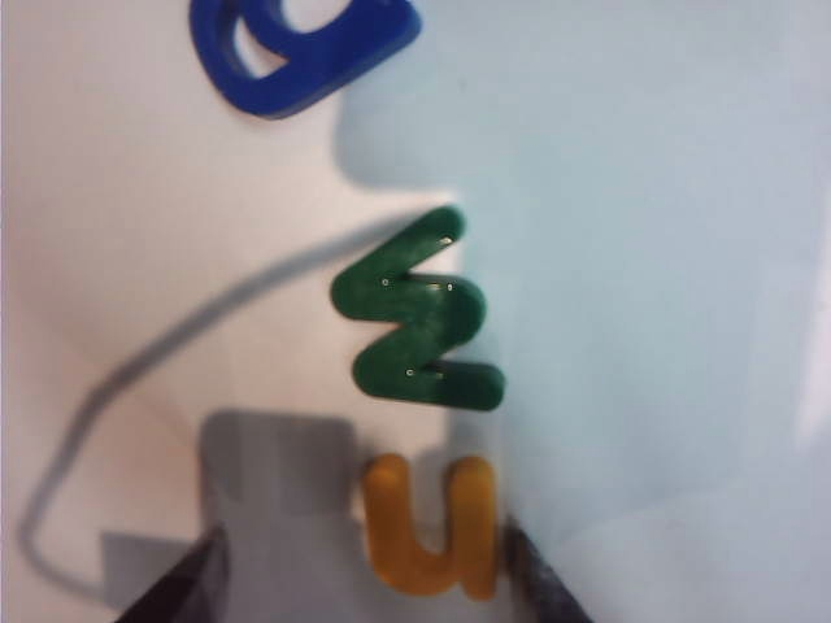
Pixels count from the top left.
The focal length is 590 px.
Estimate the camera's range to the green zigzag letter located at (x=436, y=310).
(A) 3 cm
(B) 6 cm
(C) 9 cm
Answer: (C) 9 cm
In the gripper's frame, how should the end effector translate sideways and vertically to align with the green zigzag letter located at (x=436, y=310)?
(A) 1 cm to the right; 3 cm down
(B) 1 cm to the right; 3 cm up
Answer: (B) 1 cm to the right; 3 cm up
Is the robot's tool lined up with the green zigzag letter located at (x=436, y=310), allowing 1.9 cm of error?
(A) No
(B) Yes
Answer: (A) No
